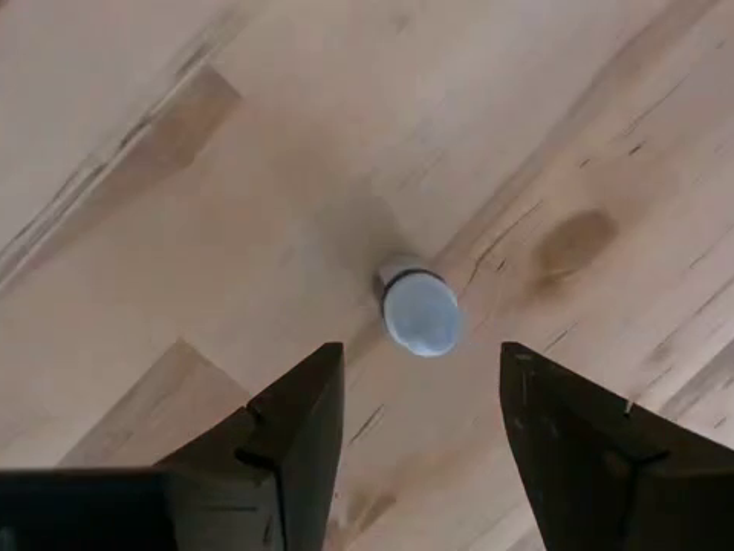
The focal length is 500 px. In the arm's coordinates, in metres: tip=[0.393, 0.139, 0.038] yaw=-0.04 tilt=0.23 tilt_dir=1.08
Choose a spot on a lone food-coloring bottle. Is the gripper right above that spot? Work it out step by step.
Lone food-coloring bottle: at (418, 311)
Where the gripper would land: (422, 354)
Error right in the picture ≈ 0.000 m
Error up in the picture ≈ 0.009 m
Picture right, in the arm's axes = (cos(yaw), sin(yaw)) = (cos(-0.04), sin(-0.04)) = (0.999, -0.040)
Picture up, in the arm's axes = (-sin(yaw), cos(yaw)) = (0.040, 0.999)
Move = error right × picture right + error up × picture up = 0.000 × (0.999, -0.040) + 0.009 × (0.040, 0.999) = (0.000, 0.009) m
Goal = tip + move = (0.393, 0.139) + (0.000, 0.009) = (0.393, 0.148) m
Distance to move = √(0.000² + 0.009²) = 0.009 m
Lined up (within 0.02 m)? 0.009 < 0.02, so yes
